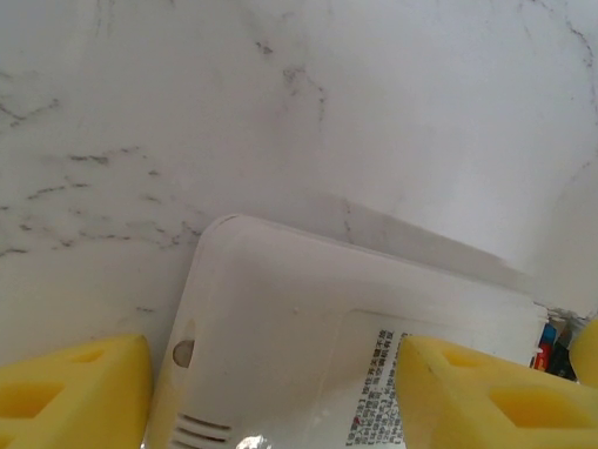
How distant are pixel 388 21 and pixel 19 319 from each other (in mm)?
98

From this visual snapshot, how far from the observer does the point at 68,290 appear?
0.08 m

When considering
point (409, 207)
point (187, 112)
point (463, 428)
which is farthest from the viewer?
point (409, 207)

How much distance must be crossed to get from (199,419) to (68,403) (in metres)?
0.03

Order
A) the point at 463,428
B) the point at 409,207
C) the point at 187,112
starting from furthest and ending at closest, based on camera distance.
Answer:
the point at 409,207 > the point at 187,112 > the point at 463,428

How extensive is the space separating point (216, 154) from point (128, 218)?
2.1 centimetres

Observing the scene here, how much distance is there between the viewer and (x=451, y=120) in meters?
0.12

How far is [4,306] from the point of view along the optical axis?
3.02 inches

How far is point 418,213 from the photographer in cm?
12.1

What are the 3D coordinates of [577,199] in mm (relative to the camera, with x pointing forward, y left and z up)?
(155, -91, 8)

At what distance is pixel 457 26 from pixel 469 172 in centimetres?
3.8

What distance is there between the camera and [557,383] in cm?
7.4

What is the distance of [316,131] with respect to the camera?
0.10 metres

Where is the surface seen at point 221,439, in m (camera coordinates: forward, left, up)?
(0.084, 0.014, -0.039)

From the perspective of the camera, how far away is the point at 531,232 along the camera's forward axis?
146 millimetres

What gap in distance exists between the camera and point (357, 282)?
0.09m

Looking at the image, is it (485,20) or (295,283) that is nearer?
(295,283)

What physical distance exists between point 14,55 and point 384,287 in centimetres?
8.0

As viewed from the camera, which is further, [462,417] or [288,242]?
[288,242]

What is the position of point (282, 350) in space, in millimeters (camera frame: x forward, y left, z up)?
(87, 3, -24)

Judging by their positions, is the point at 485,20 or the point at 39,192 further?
the point at 485,20

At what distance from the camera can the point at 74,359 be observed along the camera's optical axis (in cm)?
7.7
